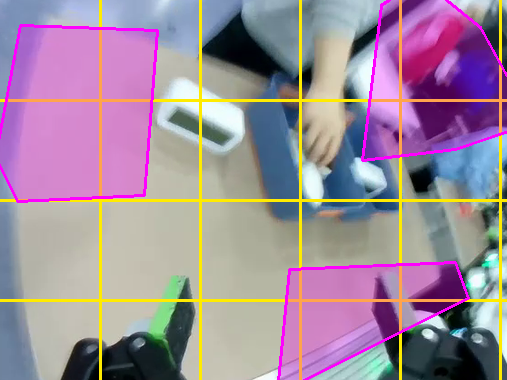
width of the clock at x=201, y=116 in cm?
8.7
